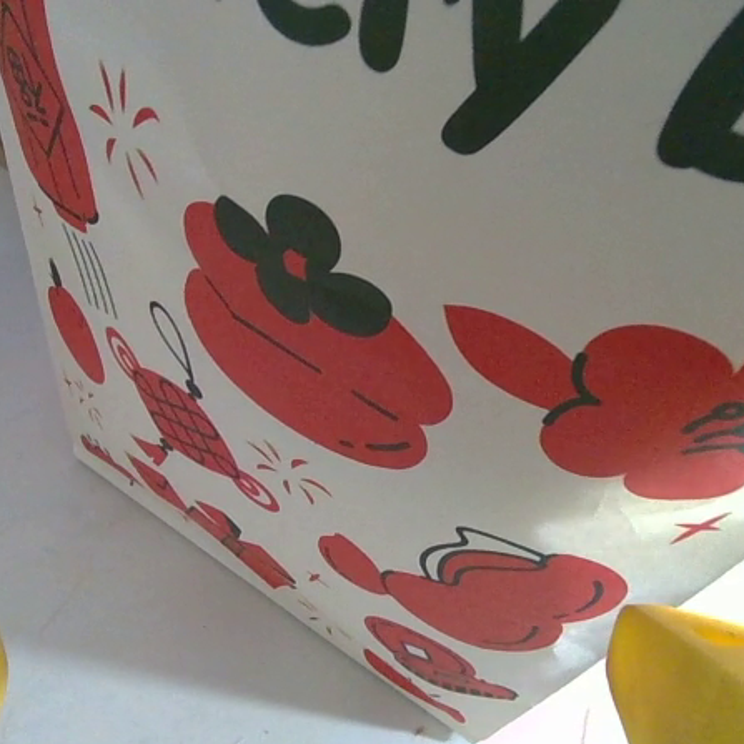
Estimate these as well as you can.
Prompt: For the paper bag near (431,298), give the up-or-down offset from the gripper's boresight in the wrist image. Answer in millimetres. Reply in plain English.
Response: 39 mm up relative to the gripper axis.

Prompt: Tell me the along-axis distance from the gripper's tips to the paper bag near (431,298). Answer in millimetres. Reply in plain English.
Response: Looks like 37 mm.

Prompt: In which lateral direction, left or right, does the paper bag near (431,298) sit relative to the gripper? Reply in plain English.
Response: The answer is right.

